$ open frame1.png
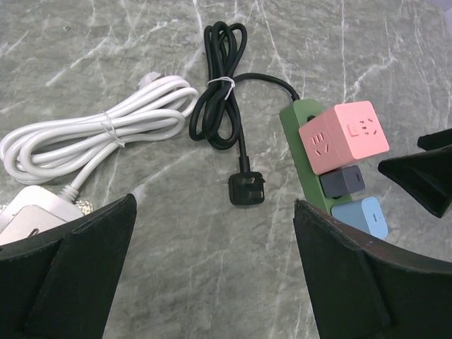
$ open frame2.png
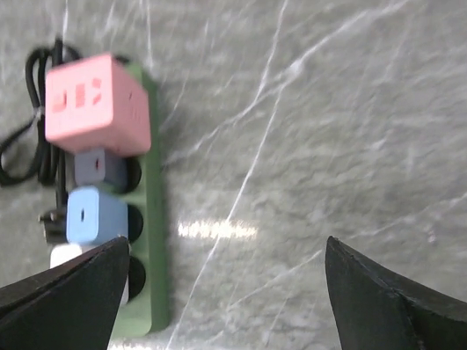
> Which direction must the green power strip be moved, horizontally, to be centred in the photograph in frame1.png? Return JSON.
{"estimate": "left"}
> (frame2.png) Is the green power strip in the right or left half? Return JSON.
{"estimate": "left"}
